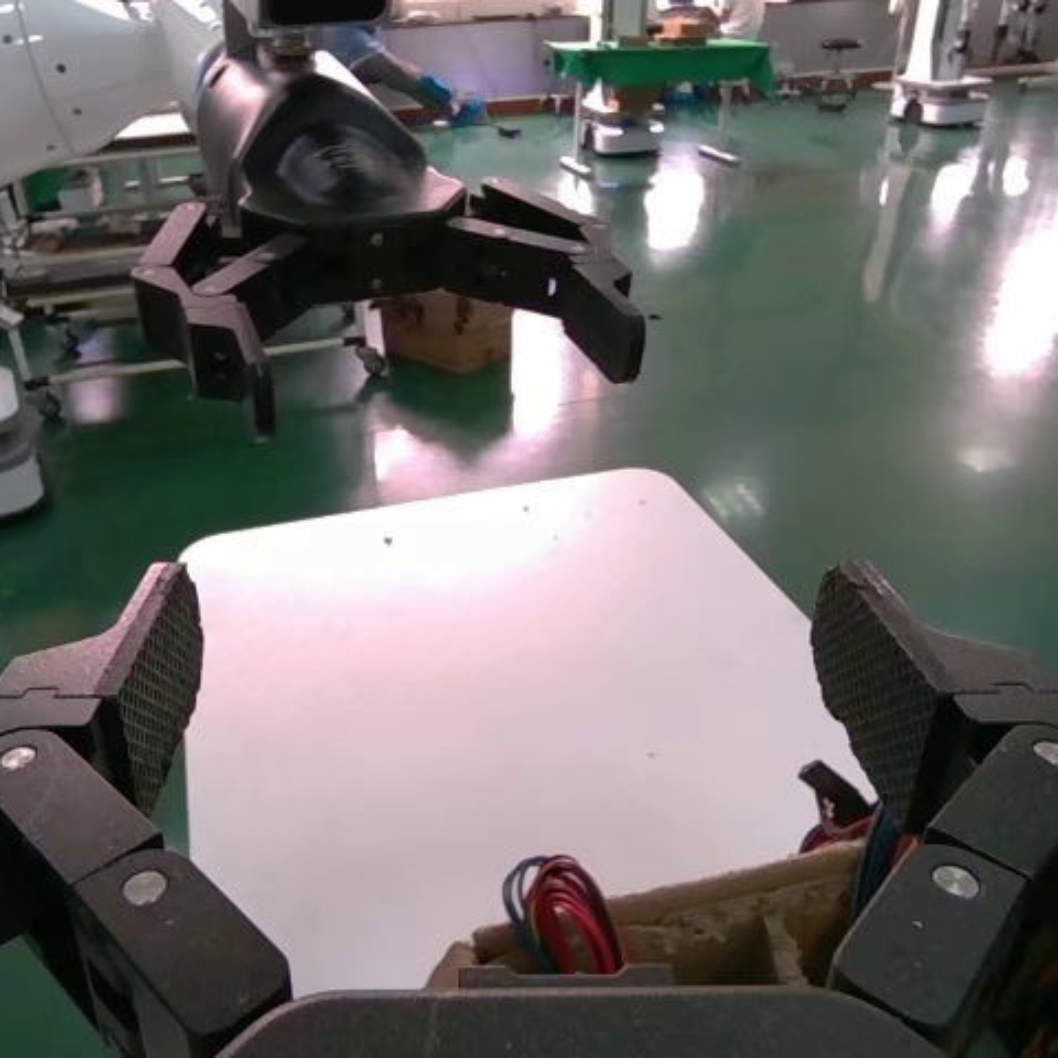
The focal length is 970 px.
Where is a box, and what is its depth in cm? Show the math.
Pixel: (444, 329)
Edges: (382, 331), (510, 331)
Apparent span = 510 - 382 = 128 px
Real span ≈ 44.5 cm
Distance from the camera = focal length * real span / apparent span = 970 * 44.5 / 128 = 337.2 cm
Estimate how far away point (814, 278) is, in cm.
386.8
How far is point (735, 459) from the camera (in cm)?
263.6
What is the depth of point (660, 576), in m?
0.962
